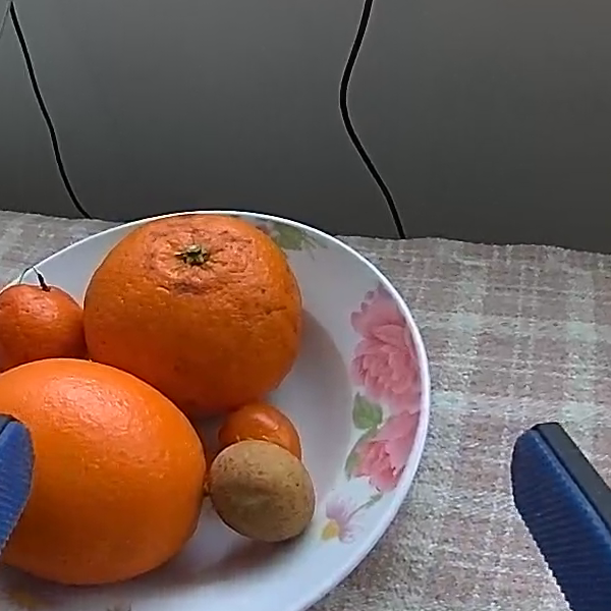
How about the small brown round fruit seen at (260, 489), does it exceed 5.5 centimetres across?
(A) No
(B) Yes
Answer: A
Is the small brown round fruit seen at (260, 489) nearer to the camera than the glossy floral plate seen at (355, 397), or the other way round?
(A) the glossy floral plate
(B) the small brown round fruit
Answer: B
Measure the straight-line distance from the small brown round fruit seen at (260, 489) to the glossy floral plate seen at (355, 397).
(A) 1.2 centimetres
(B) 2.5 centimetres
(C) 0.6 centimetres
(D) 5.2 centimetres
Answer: D
